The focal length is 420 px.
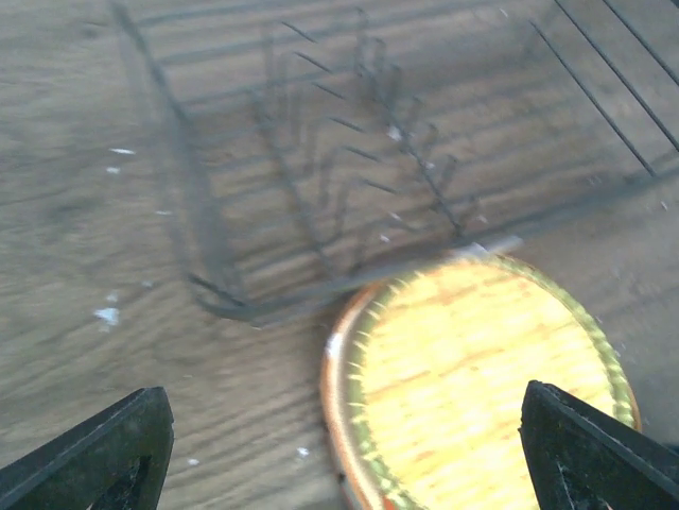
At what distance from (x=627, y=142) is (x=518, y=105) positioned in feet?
0.37

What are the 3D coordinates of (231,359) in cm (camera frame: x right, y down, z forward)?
(-7.7, 6.9, 28.5)

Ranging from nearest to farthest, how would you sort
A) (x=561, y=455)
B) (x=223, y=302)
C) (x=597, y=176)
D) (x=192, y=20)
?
1. (x=561, y=455)
2. (x=223, y=302)
3. (x=597, y=176)
4. (x=192, y=20)

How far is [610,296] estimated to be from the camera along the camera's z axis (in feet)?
1.10

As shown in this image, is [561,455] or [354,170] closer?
[561,455]

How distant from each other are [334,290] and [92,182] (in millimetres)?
211

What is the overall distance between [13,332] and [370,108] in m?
0.33

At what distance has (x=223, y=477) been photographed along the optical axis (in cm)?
25.6

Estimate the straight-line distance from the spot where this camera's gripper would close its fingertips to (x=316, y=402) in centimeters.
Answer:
19.6

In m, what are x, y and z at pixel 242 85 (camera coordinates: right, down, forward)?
(-0.093, -0.159, 0.381)

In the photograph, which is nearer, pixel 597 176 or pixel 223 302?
pixel 223 302

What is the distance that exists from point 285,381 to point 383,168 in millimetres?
195

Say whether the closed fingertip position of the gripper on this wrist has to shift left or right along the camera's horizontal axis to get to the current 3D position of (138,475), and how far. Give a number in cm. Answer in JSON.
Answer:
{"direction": "left", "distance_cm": 4.1}

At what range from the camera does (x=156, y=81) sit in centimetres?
37.4

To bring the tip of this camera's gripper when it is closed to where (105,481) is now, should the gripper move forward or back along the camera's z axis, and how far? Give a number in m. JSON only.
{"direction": "back", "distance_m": 0.025}

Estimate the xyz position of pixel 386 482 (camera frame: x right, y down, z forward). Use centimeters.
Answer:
(2.4, 12.4, 22.8)

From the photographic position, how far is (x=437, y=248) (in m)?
0.34

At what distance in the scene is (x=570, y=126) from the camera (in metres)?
0.40

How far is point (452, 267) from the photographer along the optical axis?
0.28 metres

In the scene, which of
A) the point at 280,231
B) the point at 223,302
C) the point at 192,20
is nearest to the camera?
the point at 223,302

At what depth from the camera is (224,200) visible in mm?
333

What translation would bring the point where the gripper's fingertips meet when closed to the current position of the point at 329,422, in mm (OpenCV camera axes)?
(-9, 62, 150)

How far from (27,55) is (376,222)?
34.7cm

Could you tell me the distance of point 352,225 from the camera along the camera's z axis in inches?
13.23

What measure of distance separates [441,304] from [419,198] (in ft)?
0.36

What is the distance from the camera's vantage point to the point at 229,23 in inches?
16.21

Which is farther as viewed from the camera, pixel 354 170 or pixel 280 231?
pixel 354 170
